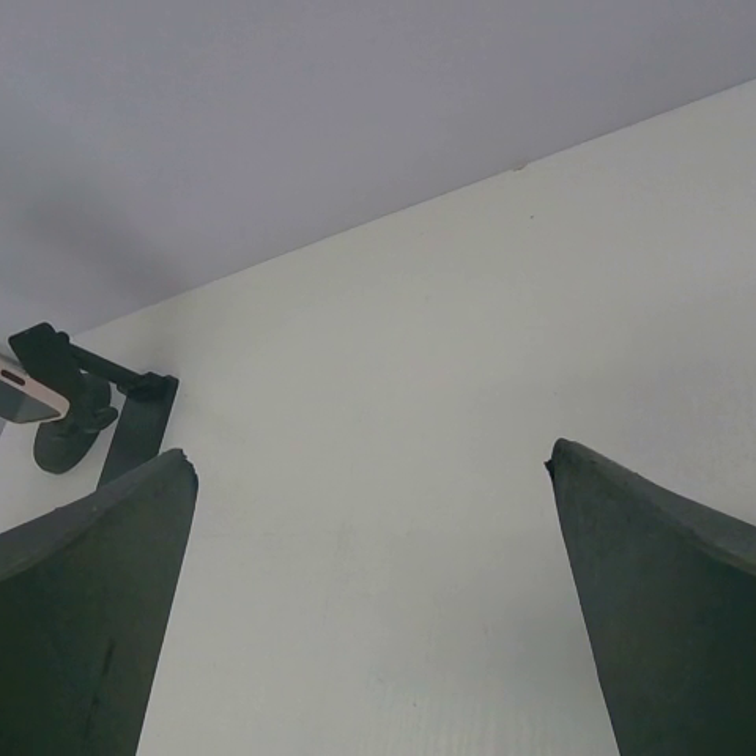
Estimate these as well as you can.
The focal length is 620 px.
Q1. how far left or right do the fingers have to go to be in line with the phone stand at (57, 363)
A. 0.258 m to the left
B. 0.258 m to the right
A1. A

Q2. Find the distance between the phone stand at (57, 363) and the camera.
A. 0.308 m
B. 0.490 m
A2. B

